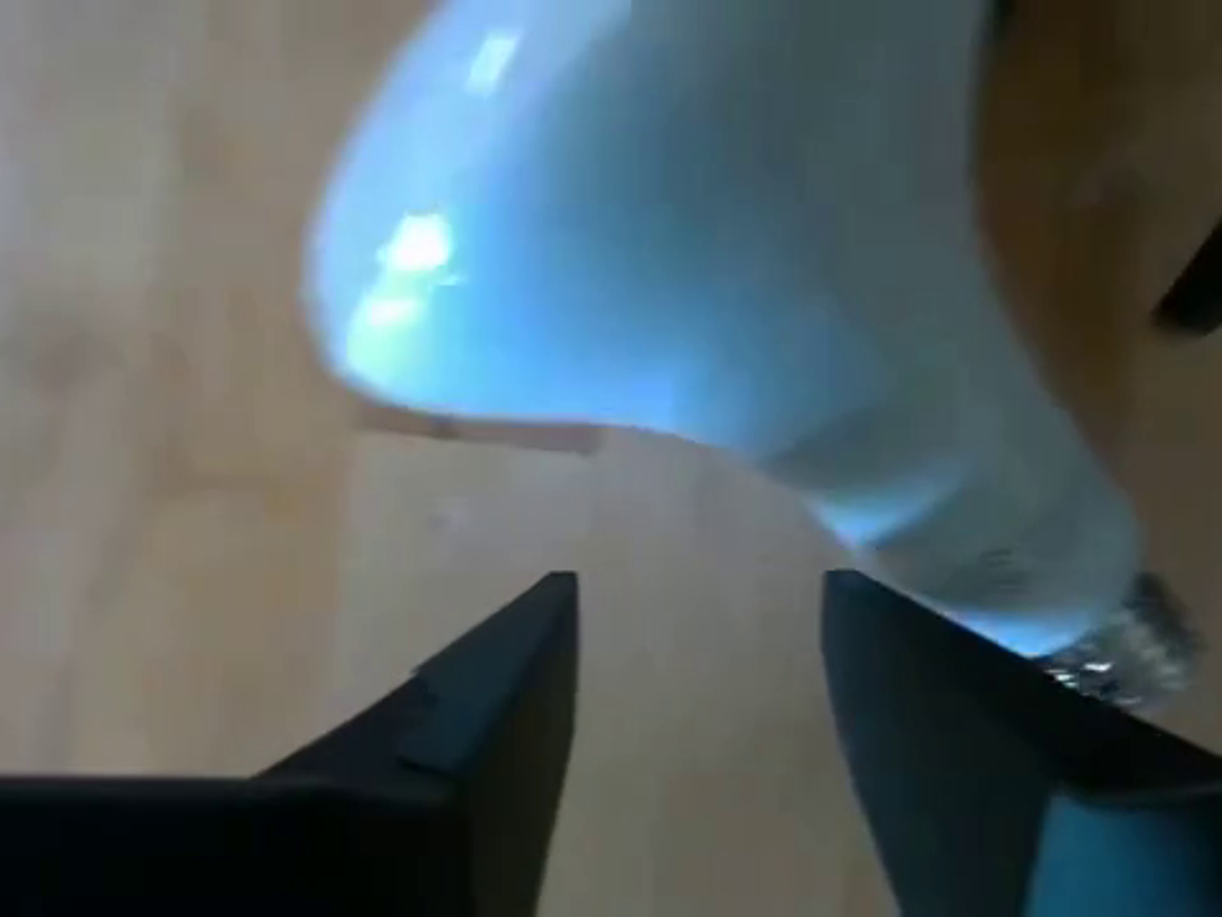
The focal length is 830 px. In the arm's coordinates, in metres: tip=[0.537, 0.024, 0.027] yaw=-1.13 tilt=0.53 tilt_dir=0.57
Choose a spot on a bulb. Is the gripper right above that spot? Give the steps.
Bulb: pixel (650, 243)
Where the gripper would land: (711, 610)
Gap right in the picture ≈ -0.006 m
Gap up in the picture ≈ 0.029 m
Picture right, in the arm's axes = (cos(yaw), sin(yaw)) = (cos(-1.13), sin(-1.13)) = (0.427, -0.904)
Picture up, in the arm's axes = (-sin(yaw), cos(yaw)) = (0.904, 0.427)
Move = gap right × picture right + gap up × picture up = -0.006 × (0.427, -0.904) + 0.029 × (0.904, 0.427) = (0.024, 0.018) m
Target = tip + move = (0.537, 0.024) + (0.024, 0.018) = (0.561, 0.042) m
Length of the move = √(0.024² + 0.018²) = 0.030 m
Lined up (within 0.02 m)? 0.030 ≥ 0.02, so no
